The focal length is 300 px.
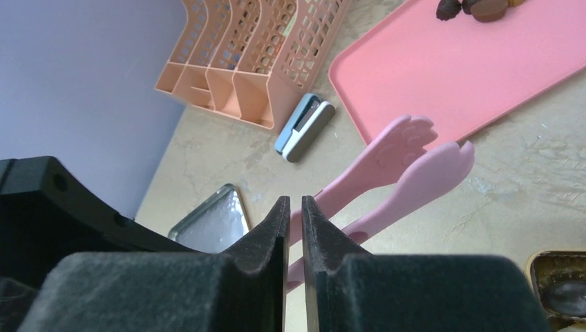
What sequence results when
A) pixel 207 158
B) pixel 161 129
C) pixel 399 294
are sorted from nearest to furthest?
pixel 399 294, pixel 207 158, pixel 161 129

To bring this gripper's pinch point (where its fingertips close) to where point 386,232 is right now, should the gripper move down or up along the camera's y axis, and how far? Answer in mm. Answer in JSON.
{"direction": "down", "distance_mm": 56}

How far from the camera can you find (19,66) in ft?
1.67

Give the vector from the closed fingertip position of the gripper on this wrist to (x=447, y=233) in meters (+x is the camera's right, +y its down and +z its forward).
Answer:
(0.157, 0.050, 0.162)

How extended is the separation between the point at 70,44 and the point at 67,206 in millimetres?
604

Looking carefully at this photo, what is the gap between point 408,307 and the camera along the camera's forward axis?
0.03 metres

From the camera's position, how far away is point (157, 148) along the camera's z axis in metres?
0.73

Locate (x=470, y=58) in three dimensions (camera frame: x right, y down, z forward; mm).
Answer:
(203, -133, 350)

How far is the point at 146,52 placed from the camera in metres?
0.65

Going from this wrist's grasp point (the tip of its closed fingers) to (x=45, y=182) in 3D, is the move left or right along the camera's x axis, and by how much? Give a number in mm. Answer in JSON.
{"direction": "left", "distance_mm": 91}

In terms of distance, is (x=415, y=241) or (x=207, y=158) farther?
(x=207, y=158)

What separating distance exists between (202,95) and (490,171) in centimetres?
50.4

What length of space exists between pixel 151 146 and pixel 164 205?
17.7cm

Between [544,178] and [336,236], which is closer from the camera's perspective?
[336,236]

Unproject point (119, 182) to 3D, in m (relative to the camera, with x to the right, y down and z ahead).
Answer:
(-0.409, 0.025, 0.680)

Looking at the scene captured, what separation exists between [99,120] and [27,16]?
7.77 inches

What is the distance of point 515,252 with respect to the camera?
0.901ft

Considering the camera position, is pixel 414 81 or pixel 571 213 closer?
pixel 571 213

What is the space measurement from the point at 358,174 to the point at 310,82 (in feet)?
1.17

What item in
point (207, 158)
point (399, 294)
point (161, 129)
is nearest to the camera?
point (399, 294)

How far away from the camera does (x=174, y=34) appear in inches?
27.02

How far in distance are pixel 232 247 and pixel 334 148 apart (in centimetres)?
35.1

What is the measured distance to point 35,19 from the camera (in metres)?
0.51

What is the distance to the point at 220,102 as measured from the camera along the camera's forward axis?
0.55 m

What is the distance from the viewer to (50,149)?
0.57 m

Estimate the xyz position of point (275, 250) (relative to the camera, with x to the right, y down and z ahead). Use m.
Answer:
(-0.007, 0.022, 0.085)

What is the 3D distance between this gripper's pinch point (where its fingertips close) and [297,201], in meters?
0.28
